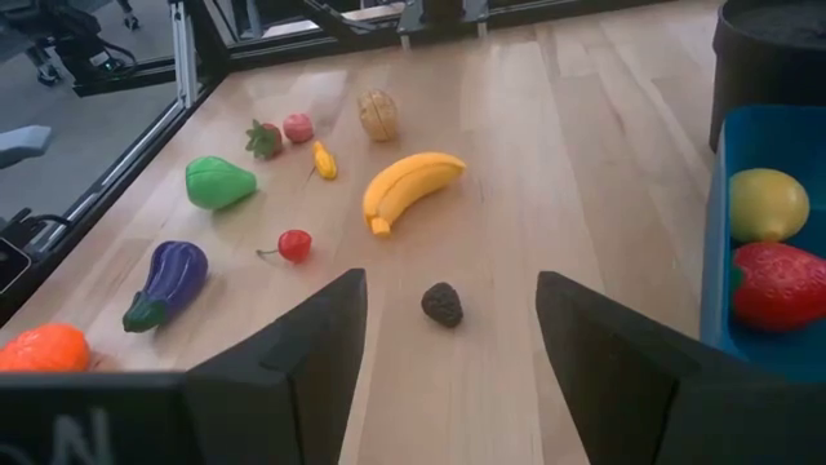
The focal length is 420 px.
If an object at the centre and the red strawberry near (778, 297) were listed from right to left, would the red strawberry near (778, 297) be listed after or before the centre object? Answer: Before
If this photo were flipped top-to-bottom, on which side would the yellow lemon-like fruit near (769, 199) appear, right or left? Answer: Right
